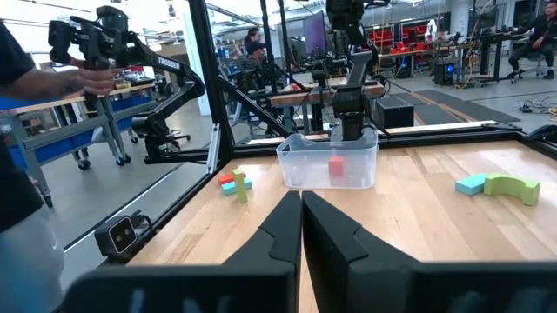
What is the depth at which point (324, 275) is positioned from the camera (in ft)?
0.243

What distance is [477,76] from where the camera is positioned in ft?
17.751

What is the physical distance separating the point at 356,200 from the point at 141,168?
3623mm

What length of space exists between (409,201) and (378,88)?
1606 millimetres

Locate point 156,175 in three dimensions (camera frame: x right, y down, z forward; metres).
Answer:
(-1.418, 0.245, 3.272)

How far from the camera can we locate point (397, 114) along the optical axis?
7.973 ft

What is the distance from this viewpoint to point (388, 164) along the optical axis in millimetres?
620

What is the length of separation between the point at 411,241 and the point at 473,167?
0.940 feet

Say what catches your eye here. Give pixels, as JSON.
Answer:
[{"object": "person", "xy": [36, 87]}]

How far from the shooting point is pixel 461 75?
548.3 cm

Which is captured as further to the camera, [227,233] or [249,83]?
[249,83]

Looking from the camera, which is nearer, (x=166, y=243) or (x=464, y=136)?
(x=166, y=243)

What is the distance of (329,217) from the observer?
8.0 cm

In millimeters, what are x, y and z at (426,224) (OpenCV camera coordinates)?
(213, 101, 398)

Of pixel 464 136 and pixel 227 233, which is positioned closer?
pixel 227 233

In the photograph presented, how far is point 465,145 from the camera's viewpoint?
25.96 inches

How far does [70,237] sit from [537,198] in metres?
2.751

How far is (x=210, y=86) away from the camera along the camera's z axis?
0.760 m
